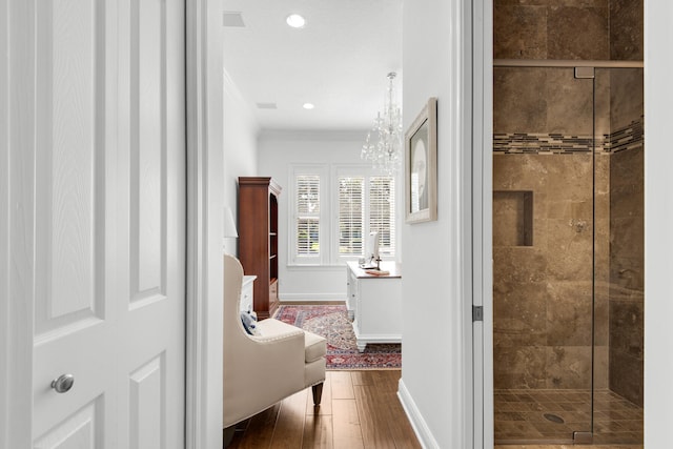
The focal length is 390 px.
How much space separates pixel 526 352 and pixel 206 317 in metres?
2.16

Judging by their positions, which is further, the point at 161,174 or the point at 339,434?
the point at 339,434

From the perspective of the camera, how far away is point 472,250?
4.99 ft

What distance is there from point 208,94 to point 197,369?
1.07 metres

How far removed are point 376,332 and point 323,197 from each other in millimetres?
3438

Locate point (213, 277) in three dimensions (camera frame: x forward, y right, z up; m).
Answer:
(1.61, -0.50, -0.21)

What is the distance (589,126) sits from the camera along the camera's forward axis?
2551 millimetres

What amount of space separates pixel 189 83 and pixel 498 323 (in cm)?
234

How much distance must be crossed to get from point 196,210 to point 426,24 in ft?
5.08

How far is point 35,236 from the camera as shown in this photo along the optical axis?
2.46ft

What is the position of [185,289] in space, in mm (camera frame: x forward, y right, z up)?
(1483, -569, -246)

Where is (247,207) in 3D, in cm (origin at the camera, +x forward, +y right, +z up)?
(519, -117, 22)

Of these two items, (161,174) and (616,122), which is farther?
(616,122)

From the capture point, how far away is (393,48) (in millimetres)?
3668

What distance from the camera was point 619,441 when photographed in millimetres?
2219

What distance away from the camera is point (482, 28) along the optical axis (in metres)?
1.52

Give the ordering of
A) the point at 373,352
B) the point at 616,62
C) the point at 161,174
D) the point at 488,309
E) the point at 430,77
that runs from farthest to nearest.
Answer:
the point at 373,352, the point at 616,62, the point at 430,77, the point at 488,309, the point at 161,174

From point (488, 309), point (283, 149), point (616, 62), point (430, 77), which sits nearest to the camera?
point (488, 309)

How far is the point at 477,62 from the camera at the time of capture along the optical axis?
152 cm

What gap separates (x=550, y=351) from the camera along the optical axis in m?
2.62

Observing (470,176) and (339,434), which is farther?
(339,434)

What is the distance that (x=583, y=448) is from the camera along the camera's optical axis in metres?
2.17

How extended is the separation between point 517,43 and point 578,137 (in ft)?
2.40
